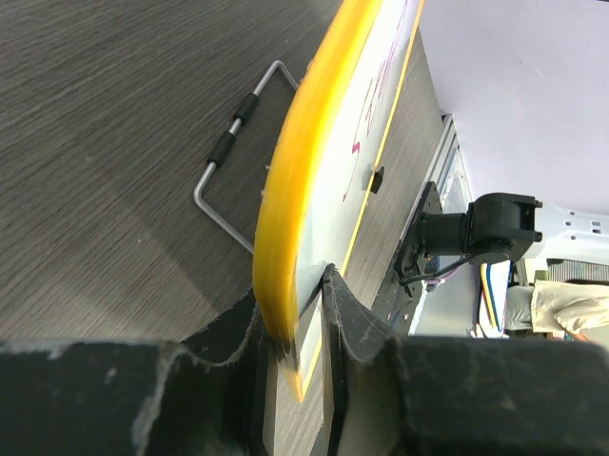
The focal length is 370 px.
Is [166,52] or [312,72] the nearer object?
[312,72]

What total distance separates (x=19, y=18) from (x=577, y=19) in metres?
0.689

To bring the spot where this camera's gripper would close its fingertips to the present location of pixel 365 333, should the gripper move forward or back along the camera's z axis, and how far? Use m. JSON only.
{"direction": "back", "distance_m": 0.068}

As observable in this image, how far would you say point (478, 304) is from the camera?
876 millimetres

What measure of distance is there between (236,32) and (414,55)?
1.350 feet

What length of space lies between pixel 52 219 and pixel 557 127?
0.786 m

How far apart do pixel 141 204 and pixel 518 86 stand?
681 mm

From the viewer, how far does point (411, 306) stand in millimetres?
532

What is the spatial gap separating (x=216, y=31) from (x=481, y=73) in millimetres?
563

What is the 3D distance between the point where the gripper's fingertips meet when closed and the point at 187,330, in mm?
117

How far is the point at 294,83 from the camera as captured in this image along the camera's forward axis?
1.084ft

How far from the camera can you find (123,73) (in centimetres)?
20.4

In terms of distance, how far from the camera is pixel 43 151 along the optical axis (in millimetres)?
172

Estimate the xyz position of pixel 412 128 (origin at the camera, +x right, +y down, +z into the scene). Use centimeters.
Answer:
(16.5, -15.6, 57.3)

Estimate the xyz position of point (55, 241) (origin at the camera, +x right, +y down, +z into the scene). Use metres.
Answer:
(-0.118, 0.006, 0.175)

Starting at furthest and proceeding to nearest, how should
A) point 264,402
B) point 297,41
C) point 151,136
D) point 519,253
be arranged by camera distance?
point 519,253 → point 297,41 → point 151,136 → point 264,402

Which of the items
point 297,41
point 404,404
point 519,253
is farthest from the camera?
point 519,253

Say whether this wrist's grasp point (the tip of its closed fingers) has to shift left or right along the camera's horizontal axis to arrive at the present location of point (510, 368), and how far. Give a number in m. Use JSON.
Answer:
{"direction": "right", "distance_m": 0.021}

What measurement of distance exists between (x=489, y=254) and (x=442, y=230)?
0.075m

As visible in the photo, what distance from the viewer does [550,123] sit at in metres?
0.673

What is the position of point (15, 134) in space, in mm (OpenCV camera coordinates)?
(-128, -42, 163)

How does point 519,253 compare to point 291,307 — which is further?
point 519,253

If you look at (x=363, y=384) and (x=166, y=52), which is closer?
(x=363, y=384)

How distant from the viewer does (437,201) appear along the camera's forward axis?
0.626 metres

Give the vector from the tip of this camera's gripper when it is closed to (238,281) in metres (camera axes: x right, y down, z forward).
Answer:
(-0.045, 0.019, 0.119)

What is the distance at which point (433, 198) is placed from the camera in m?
0.614

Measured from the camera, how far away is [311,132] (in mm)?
73
